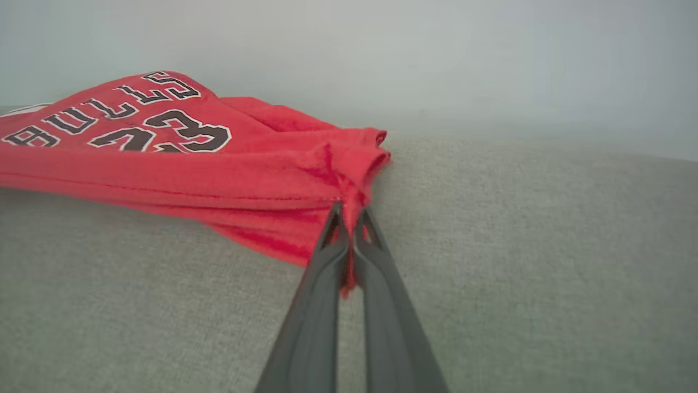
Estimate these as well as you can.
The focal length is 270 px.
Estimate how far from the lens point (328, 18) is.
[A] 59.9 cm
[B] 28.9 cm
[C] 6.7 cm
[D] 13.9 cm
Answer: B
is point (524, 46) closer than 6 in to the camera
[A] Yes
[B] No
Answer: B
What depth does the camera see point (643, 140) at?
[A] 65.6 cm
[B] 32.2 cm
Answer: B
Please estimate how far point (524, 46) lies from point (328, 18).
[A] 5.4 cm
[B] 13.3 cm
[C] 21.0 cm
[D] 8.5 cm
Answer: C
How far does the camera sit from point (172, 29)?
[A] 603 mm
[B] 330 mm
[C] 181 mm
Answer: B
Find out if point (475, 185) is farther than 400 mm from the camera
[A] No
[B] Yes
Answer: A
